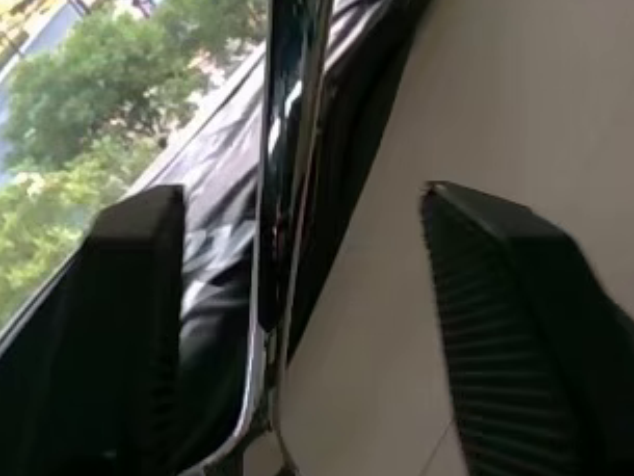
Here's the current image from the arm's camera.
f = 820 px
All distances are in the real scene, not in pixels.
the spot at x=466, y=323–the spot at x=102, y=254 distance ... 3.8 cm
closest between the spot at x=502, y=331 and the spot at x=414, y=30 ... the spot at x=502, y=331
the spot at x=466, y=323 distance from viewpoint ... 9.0 cm
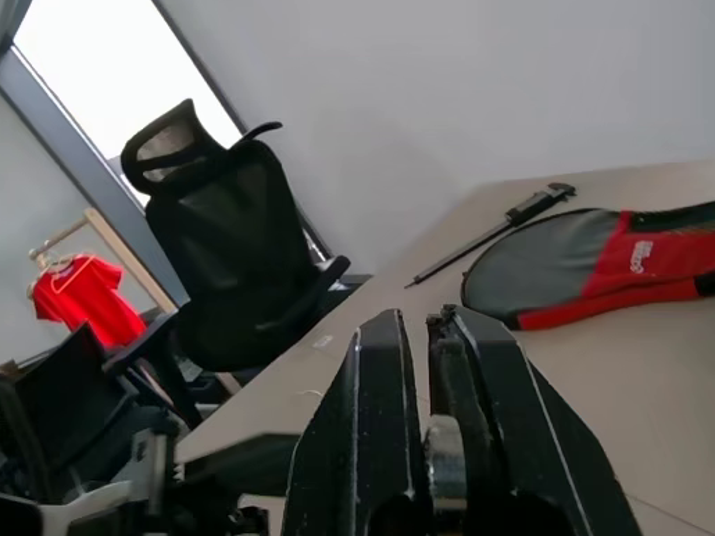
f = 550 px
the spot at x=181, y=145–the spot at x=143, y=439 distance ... 109.7 cm
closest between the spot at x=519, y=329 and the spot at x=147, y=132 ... the spot at x=519, y=329
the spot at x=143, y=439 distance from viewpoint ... 18.9 cm
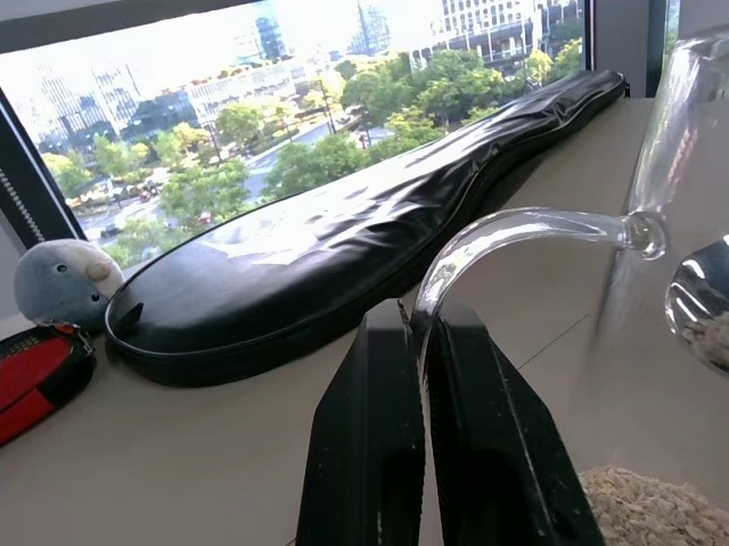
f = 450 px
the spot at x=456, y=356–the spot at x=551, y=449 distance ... 1.8 cm
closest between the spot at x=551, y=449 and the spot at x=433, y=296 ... the spot at x=551, y=449
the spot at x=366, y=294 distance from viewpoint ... 22.3 cm
